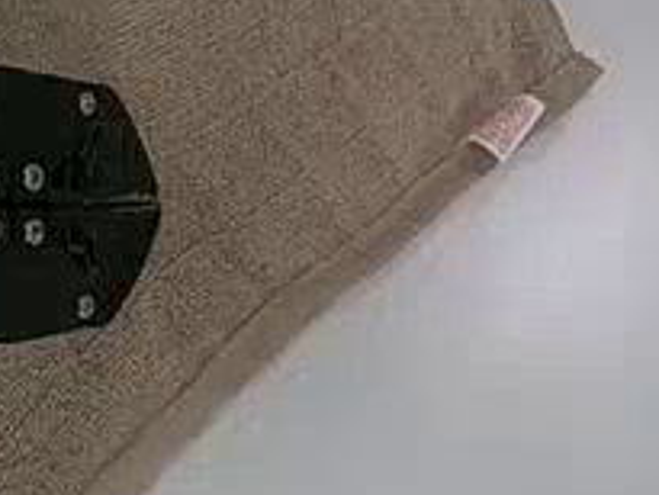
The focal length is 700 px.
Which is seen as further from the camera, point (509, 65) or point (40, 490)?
point (509, 65)

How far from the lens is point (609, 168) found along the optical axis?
0.962 ft

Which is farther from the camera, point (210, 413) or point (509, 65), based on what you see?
point (509, 65)

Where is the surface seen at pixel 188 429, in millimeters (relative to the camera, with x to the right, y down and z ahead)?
(-43, 55, 222)

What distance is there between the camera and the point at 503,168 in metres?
0.272

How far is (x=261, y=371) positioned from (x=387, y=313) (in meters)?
0.049

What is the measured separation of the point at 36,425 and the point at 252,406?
0.202 feet

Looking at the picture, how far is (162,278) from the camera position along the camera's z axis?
0.730 feet

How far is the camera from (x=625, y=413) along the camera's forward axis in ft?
0.942

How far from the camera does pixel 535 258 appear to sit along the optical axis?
10.82 inches

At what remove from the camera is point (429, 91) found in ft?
0.862

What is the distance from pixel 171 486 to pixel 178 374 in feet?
0.108

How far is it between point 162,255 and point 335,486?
0.095 m

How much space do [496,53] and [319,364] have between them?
14.2 cm

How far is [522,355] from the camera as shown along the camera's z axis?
0.269 meters

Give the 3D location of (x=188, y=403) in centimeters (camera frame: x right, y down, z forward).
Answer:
(-4.3, 4.8, 22.3)

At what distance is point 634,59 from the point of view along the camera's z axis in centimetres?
30.3

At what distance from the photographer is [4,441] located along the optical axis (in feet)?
0.672

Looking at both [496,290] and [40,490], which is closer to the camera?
[40,490]

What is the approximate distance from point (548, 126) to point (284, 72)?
4.48 inches

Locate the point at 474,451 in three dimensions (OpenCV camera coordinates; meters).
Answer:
(0.054, 0.075, 0.258)
